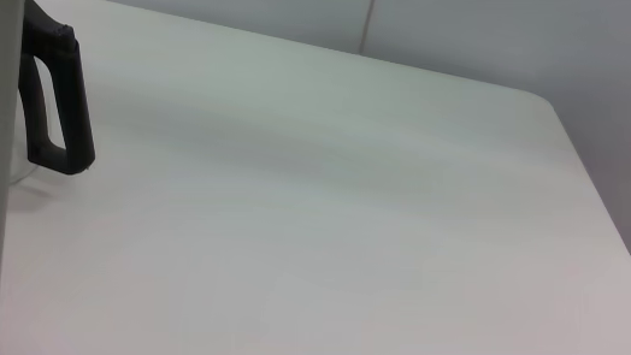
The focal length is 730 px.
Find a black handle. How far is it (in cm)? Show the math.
Pixel: (48, 40)
Edge pixels: (41, 9), (64, 172)
Apparent size = √((64 - 41)² + (172 - 9)²) = 165 px
Actual size ≈ 10.0 cm
Depth = focal length × actual size / apparent size = 730 × 10.0 / 165 = 44.2 cm
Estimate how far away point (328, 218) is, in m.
0.49
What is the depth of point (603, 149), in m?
0.82
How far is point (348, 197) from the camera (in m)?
0.52
